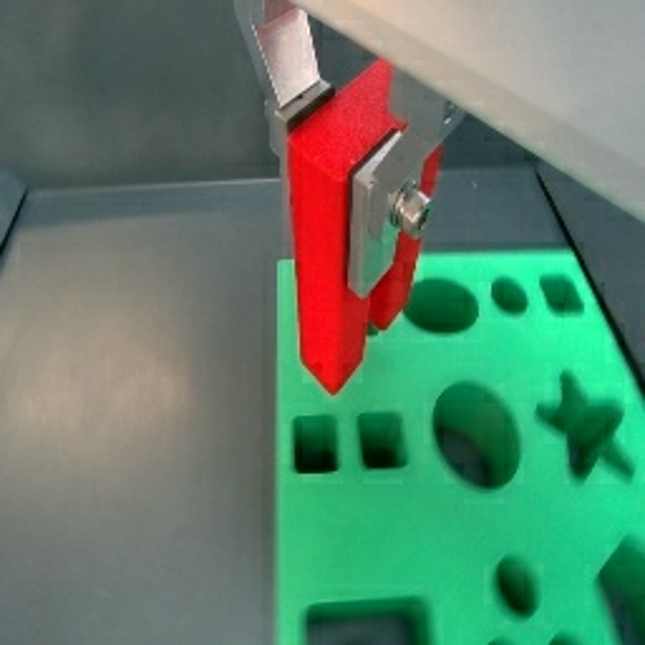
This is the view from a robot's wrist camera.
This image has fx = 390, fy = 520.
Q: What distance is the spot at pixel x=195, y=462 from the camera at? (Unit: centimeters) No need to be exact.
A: 27 cm
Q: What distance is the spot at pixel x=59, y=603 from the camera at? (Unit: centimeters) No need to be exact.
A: 23 cm
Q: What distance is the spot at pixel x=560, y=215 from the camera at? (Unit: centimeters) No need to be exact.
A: 39 cm
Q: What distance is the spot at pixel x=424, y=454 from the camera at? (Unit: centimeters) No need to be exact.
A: 23 cm
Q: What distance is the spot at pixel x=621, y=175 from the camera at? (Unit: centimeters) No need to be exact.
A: 6 cm
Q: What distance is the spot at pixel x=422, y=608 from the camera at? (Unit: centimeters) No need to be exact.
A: 20 cm
